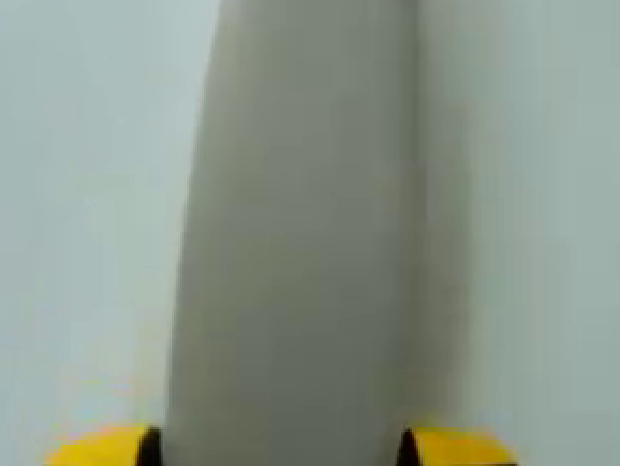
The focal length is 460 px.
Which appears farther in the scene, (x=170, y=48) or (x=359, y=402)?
(x=170, y=48)

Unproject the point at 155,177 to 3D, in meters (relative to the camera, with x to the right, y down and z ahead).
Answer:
(-0.047, -0.017, 0.130)

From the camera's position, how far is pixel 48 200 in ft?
0.414

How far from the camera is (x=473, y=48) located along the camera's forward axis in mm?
145

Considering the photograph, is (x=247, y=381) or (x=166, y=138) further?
(x=166, y=138)

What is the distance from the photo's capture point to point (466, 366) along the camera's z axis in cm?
12.7

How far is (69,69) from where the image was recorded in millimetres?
134

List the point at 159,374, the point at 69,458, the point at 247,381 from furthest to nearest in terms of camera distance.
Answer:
the point at 159,374, the point at 247,381, the point at 69,458

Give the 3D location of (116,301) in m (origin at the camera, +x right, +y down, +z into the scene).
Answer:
(-0.057, 0.020, 0.123)

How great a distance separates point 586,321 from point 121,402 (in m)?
0.153

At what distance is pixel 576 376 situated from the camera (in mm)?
128

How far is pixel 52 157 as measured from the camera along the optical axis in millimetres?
129

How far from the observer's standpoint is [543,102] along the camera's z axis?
143mm

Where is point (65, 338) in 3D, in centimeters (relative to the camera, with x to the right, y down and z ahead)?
(-7.4, 3.2, 12.0)

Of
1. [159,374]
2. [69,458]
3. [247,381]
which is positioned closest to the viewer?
[69,458]

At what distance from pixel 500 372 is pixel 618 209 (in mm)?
77

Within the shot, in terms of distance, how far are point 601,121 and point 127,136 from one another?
0.566 feet

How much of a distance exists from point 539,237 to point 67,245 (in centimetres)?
15.1

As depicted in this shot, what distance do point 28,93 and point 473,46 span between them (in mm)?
160

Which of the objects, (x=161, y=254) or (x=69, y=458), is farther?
(x=161, y=254)

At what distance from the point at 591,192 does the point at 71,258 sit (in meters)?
0.177

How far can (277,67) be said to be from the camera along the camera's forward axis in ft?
0.378

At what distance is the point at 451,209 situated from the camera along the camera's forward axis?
0.440ft
